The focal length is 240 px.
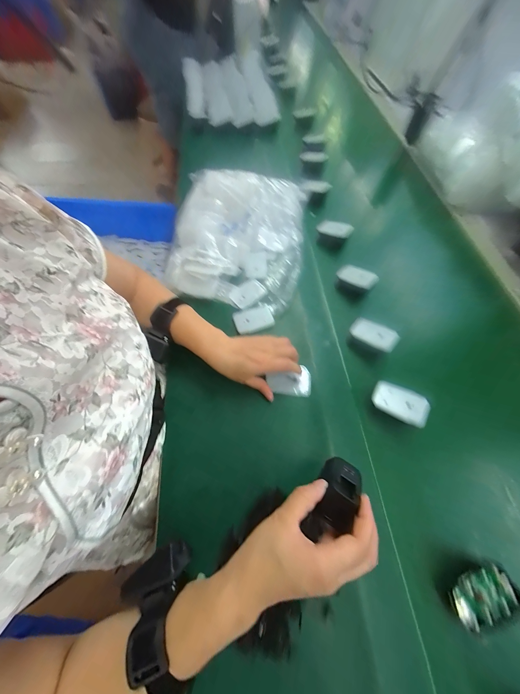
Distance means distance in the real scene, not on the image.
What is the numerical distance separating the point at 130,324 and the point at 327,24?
1.521 metres

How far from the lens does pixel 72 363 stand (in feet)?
0.589

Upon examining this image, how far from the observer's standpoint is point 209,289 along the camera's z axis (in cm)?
43.9

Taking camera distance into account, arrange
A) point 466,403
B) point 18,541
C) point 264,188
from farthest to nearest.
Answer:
point 466,403
point 264,188
point 18,541

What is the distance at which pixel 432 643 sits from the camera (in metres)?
0.287

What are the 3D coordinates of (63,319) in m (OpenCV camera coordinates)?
(-0.162, -0.022, 0.195)

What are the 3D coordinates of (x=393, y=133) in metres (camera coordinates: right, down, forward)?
(0.403, -0.642, 0.710)

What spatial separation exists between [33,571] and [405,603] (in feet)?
1.348

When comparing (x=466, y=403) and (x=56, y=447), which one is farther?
(x=466, y=403)

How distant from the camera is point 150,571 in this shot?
0.741 ft

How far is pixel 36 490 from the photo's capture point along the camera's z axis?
6.40 inches

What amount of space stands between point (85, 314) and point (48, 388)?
0.079 meters

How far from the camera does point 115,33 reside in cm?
126.3

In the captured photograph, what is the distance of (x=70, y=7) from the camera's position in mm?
1269

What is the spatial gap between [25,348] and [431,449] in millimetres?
808

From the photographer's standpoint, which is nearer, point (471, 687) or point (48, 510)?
point (48, 510)

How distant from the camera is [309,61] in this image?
1208 millimetres

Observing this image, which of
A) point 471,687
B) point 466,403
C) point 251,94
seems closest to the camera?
point 471,687

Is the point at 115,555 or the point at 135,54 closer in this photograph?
the point at 115,555

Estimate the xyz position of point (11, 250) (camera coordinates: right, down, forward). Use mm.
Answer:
(-179, -70, 170)

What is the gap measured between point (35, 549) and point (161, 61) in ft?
4.435

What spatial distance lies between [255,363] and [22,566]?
0.266 m

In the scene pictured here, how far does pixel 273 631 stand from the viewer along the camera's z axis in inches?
10.20
